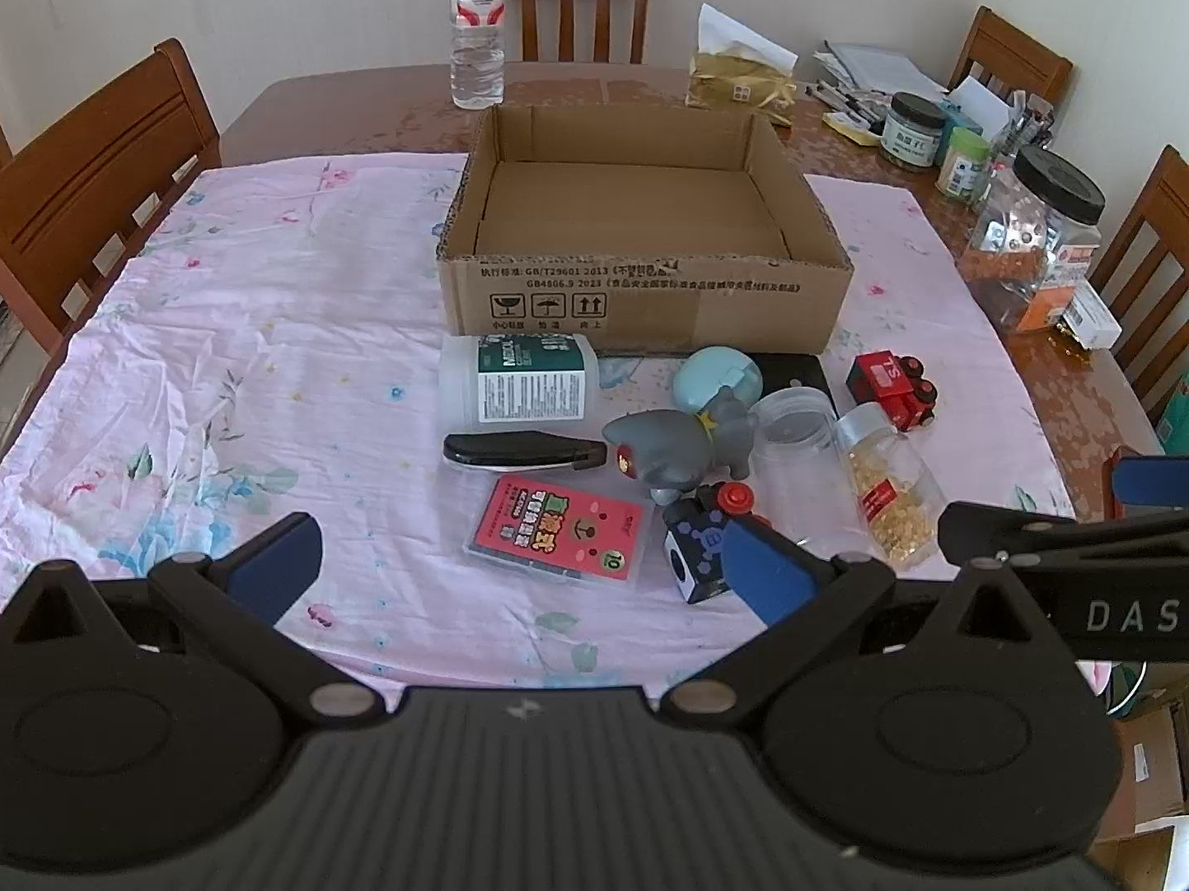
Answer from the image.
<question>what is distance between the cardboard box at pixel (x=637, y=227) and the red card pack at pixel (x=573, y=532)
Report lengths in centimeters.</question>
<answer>I'd say 26 cm.</answer>
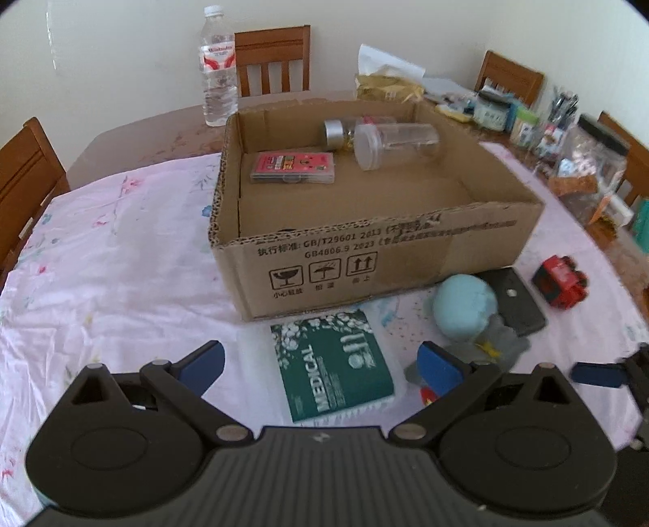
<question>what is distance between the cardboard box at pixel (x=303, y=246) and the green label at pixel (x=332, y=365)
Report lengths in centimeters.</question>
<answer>I'd say 7 cm.</answer>
